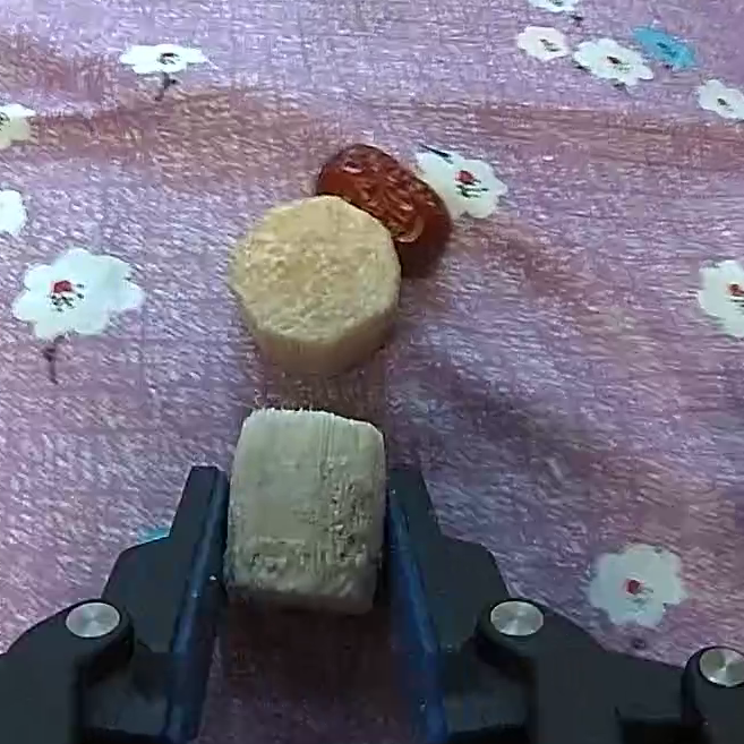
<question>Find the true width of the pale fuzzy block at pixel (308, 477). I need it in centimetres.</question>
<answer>Looks like 2.4 cm.</answer>
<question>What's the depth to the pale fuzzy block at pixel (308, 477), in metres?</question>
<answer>Maybe 0.105 m.</answer>
